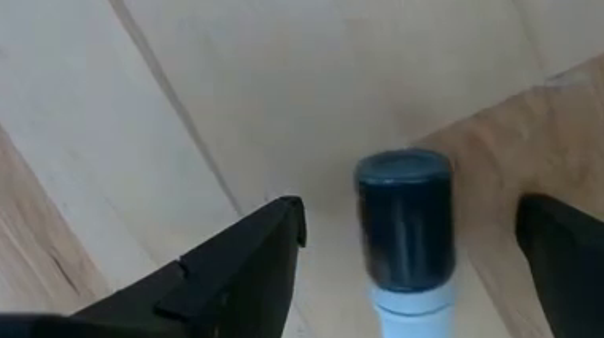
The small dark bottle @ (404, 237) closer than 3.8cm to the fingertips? Yes.
